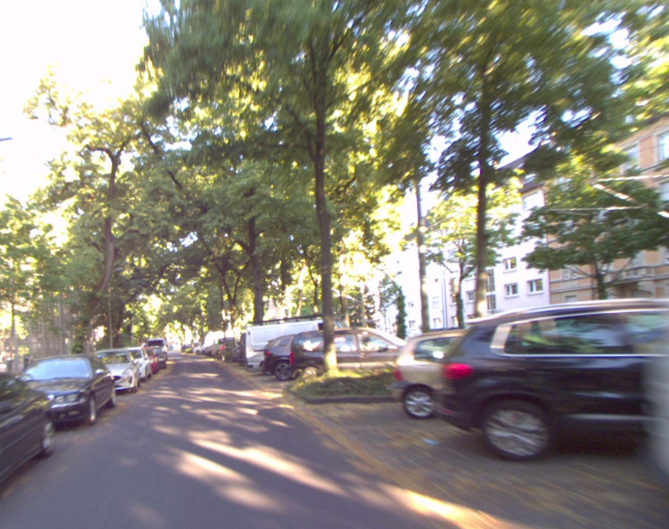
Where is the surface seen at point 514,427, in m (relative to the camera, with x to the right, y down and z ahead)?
(1.83, 1.78, 5.90)

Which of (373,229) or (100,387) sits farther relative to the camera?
(373,229)

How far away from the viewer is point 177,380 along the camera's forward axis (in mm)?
19561

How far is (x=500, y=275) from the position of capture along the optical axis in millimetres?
60283

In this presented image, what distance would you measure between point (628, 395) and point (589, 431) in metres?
0.49

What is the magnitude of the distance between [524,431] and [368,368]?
8.36 metres

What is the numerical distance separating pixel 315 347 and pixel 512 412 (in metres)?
8.92

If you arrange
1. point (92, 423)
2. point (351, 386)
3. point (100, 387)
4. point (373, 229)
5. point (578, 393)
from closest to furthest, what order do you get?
point (578, 393)
point (92, 423)
point (100, 387)
point (351, 386)
point (373, 229)

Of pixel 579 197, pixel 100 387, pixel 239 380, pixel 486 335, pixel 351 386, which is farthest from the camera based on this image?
pixel 579 197

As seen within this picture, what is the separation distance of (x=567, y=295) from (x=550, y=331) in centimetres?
4865

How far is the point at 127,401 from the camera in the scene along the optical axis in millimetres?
12844

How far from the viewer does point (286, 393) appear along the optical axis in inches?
522

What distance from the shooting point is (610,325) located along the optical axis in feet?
19.8

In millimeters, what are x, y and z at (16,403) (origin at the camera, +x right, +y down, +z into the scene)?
(-4038, 1709, 5394)

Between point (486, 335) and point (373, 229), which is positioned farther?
point (373, 229)

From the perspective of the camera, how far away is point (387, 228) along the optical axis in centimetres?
3007

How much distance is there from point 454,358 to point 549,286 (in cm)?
5069

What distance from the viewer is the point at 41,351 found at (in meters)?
25.0

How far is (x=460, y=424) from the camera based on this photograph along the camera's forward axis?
6.14 metres

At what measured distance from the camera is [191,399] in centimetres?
1310

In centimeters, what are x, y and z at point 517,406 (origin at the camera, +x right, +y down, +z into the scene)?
(186, 155, 594)

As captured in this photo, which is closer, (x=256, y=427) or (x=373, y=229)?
(x=256, y=427)

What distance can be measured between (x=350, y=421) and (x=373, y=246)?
76.3ft
